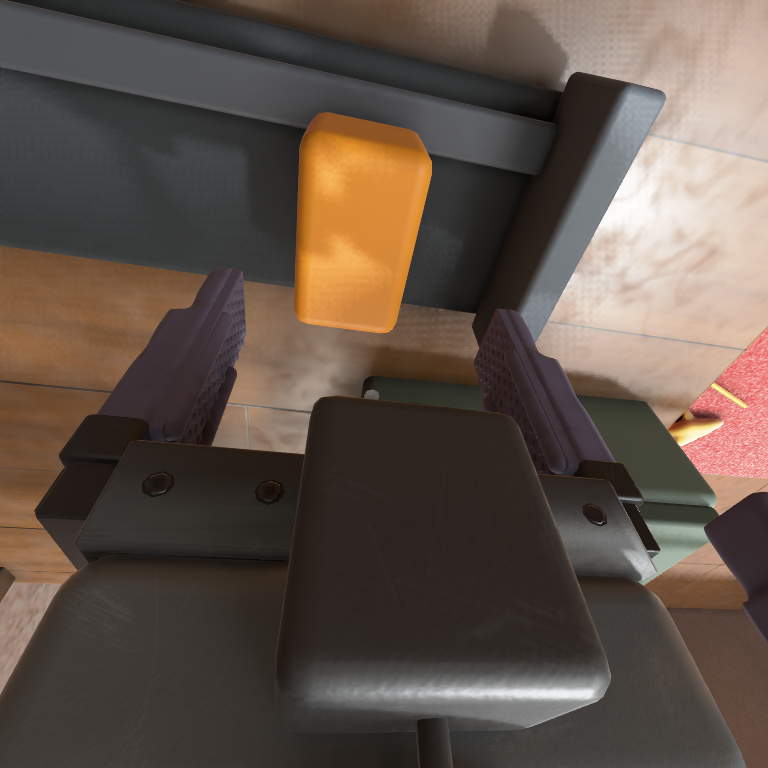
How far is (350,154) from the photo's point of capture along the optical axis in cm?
15.4

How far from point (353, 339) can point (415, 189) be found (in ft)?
0.620

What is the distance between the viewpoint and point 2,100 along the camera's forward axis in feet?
0.662

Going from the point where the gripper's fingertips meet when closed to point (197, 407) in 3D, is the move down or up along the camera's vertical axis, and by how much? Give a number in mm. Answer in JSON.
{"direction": "down", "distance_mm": 31}

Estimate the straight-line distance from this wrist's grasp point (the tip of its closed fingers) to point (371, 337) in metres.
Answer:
0.187

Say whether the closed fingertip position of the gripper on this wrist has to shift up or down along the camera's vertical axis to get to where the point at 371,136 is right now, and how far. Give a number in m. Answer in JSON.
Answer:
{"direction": "up", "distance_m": 0.075}

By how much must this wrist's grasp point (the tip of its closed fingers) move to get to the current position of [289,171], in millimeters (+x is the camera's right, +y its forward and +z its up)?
(-49, 72, 98)

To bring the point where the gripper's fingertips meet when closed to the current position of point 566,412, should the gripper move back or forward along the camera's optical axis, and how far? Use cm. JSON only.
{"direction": "back", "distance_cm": 4.4}

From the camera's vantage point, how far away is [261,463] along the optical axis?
71 mm

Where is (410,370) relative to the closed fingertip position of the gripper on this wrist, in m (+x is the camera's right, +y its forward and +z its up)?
(0.030, 0.213, -0.012)

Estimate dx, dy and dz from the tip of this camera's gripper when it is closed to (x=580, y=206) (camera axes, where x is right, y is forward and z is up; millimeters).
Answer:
(101, 35, 61)

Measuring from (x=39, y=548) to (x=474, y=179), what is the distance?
0.738 meters

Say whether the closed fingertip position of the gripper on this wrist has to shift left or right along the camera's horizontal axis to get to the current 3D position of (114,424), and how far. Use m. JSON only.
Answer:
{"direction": "left", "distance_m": 0.050}

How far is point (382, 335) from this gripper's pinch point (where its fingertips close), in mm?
186

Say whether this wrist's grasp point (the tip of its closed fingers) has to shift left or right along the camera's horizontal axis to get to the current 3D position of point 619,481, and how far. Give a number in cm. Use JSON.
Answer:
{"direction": "right", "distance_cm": 6.2}

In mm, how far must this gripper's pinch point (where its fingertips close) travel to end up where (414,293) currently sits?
137

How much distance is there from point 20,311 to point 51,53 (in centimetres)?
21.2

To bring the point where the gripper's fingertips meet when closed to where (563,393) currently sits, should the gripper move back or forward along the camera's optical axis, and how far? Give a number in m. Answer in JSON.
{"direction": "back", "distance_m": 0.037}

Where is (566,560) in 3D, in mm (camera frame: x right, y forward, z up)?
(20, 44, -20)

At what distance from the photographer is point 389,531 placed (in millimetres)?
42
